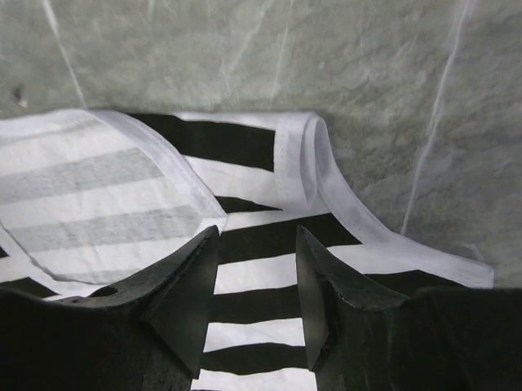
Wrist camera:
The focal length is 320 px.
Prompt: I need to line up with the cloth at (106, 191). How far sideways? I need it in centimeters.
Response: Close to 9.8 cm left.

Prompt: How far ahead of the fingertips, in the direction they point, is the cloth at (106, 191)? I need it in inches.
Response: Estimated 1.9 in.

